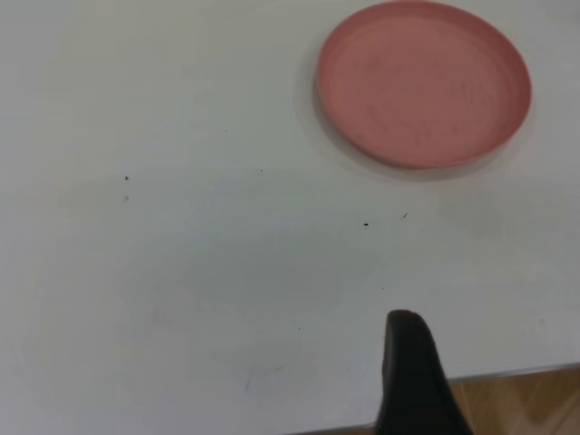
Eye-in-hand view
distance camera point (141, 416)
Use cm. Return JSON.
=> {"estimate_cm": 40}
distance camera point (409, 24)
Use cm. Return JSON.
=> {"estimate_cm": 56}
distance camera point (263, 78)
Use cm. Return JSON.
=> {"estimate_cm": 54}
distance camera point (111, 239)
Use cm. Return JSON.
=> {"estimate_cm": 46}
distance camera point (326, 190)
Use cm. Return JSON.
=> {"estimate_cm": 48}
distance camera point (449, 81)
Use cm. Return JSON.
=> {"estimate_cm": 54}
